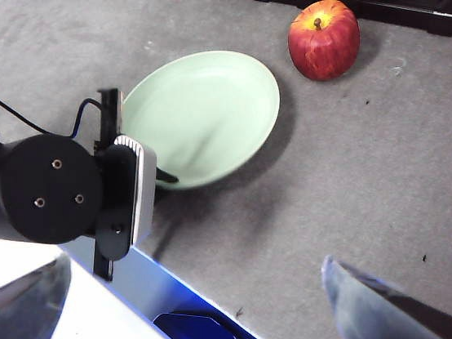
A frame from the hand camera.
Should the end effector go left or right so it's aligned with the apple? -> right
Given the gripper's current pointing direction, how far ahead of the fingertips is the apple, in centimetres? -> 26.8 centimetres
